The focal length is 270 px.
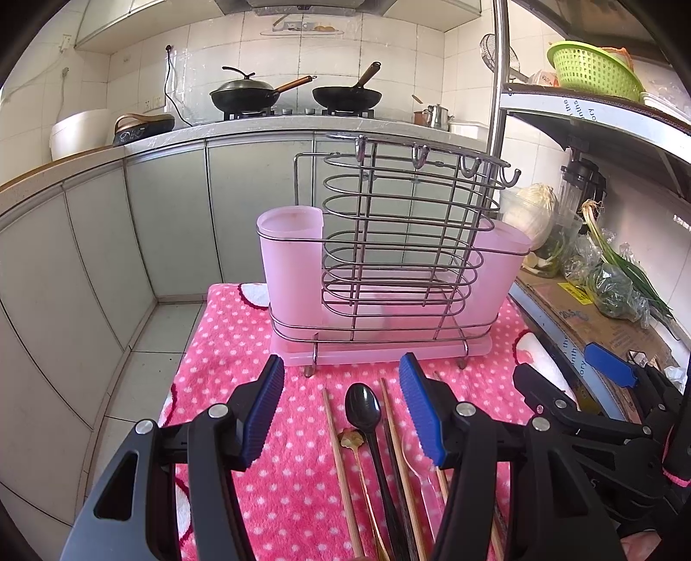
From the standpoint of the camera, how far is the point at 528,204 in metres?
0.44

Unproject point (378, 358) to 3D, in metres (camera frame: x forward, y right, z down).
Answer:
(0.279, 0.037, 0.071)

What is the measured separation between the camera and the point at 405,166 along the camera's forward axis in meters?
0.93

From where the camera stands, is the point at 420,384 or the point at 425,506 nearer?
the point at 420,384

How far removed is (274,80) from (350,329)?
1.48 meters

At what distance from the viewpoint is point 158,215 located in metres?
0.86

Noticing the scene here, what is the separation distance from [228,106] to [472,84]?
118.3 cm

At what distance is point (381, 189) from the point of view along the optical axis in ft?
3.21

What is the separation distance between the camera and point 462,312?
288 mm

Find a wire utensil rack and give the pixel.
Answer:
(389, 242)

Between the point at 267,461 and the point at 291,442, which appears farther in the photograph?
the point at 291,442

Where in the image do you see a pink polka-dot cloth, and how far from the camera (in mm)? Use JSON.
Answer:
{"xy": [242, 345], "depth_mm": 313}

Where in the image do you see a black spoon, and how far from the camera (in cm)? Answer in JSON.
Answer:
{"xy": [365, 410], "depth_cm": 24.7}

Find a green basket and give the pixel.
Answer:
(592, 69)

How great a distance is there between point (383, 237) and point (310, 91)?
935 millimetres

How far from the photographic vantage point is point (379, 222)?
105.4cm

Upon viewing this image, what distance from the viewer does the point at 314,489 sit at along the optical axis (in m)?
0.18

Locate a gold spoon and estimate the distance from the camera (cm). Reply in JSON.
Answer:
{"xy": [352, 440], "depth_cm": 22.4}

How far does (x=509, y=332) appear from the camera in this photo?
35.3 centimetres

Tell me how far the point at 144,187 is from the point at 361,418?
111.1 centimetres

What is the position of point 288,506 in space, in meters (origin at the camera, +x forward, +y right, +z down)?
(0.166, -0.047, 0.179)
